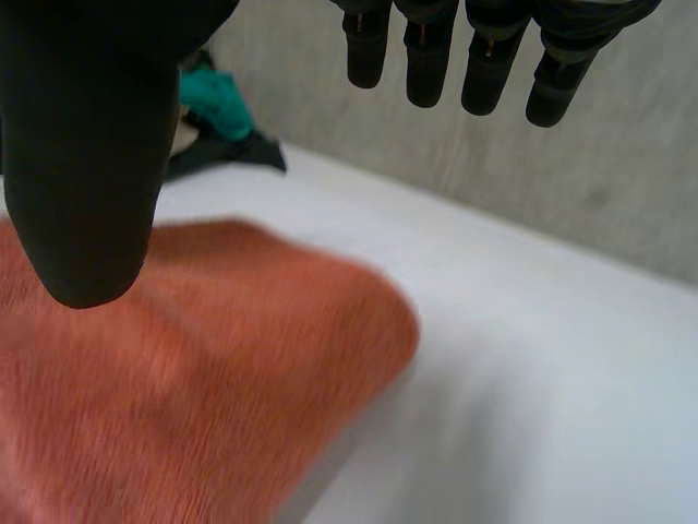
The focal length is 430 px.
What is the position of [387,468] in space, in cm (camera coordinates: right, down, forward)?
(2.1, 10.3, 21.0)

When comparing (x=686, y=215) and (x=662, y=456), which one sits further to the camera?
(x=686, y=215)

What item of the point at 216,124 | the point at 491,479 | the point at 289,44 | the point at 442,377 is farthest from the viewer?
the point at 289,44

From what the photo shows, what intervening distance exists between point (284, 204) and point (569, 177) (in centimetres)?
37.7

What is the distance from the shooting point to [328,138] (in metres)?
0.775

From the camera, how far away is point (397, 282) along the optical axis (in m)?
0.394

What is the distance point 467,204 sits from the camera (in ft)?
2.154

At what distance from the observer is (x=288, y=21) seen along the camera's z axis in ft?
2.503

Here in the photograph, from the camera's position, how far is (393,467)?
211 mm

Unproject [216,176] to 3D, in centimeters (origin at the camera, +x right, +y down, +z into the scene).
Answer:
(-17.2, -10.9, 57.3)

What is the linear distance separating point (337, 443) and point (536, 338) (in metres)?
0.207

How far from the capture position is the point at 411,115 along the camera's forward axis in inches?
26.50

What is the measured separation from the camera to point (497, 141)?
0.608m

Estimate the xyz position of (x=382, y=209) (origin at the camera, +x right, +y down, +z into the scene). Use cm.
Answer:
(5.1, -6.8, 59.4)

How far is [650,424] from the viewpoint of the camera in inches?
10.92

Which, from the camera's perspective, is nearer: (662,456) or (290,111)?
(662,456)

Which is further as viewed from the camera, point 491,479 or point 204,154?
point 204,154

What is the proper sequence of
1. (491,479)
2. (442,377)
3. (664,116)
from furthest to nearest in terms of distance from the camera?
(664,116), (442,377), (491,479)

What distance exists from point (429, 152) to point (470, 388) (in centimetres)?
47.0

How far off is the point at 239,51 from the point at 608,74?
65.2cm

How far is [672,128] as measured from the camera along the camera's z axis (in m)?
0.491

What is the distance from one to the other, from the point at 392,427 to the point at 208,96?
53.9cm

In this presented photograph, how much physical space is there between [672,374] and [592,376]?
0.082 m
